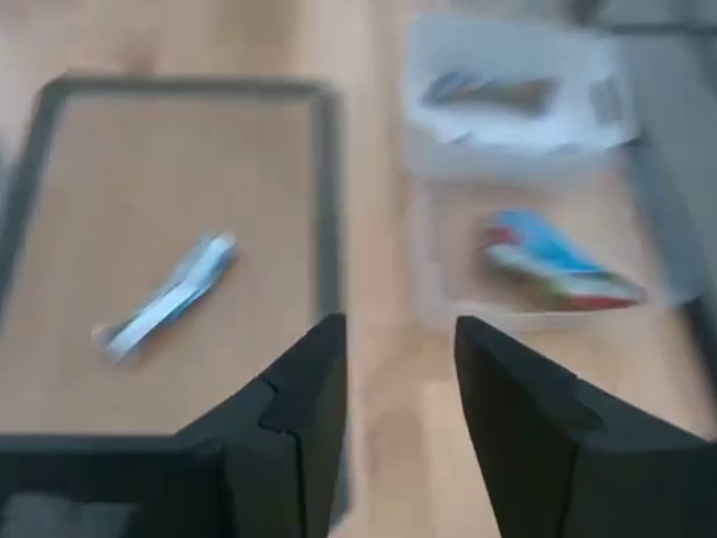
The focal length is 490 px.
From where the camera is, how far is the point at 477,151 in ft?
1.37

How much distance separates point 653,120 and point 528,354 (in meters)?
2.03

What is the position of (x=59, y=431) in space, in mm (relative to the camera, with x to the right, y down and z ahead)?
(-220, 119, 350)

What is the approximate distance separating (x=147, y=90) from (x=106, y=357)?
282 mm

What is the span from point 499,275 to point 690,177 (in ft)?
5.27

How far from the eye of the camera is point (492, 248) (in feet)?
1.36

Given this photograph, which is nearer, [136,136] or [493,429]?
[493,429]

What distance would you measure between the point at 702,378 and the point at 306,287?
34.5 cm

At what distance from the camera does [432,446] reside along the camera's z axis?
14.54 inches

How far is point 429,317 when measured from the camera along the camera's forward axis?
1.358 feet

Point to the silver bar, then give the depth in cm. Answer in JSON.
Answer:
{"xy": [168, 299], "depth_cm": 38.5}

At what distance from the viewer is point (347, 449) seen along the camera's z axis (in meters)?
0.36

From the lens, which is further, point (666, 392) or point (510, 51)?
point (510, 51)

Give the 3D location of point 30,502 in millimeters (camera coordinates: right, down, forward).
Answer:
(-23, 17, 34)

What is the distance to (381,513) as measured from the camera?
34.6cm

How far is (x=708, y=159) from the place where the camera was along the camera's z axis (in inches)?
66.45

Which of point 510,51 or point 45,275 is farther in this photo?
point 510,51

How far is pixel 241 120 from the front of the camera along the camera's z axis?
489 mm
